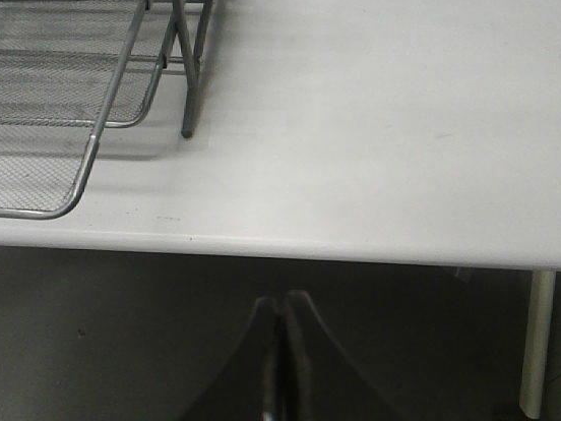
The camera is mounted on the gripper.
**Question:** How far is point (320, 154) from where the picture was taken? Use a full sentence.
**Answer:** The photo places point (320, 154) at a depth of 18.3 inches.

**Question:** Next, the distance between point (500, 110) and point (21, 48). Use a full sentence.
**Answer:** Going straight from point (500, 110) to point (21, 48) covers 19.9 inches.

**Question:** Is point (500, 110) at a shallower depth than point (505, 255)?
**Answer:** no

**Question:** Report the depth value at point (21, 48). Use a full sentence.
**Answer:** The camera is separated from point (21, 48) by 21.5 inches.

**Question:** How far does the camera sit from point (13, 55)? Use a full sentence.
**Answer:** Measured from the camera, point (13, 55) is 21.3 inches away.

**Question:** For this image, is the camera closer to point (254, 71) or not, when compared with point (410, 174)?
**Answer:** no

